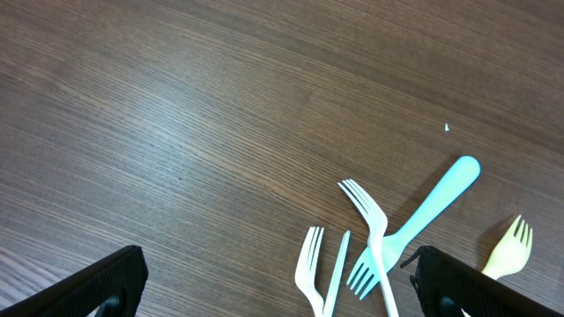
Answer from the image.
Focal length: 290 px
distance camera to the point at (343,158): 25 cm
the point at (174,179) camera depth: 24 cm
camera depth of the point at (388,260): 23 cm
range to the point at (50,252): 22 cm
the point at (185,107) depth: 25 cm
